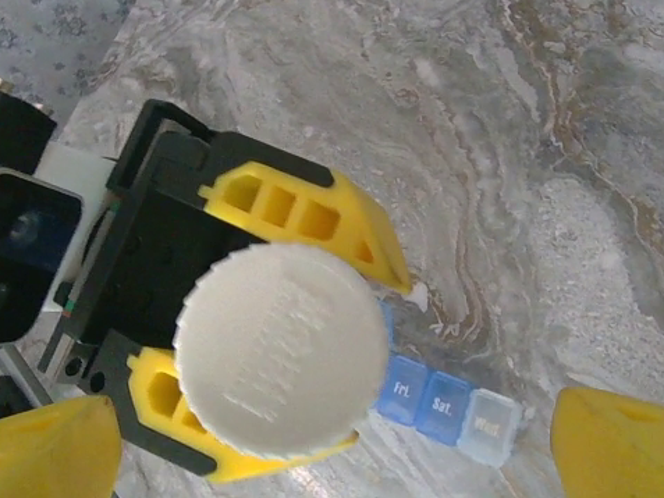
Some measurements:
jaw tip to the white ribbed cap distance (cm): 1.8
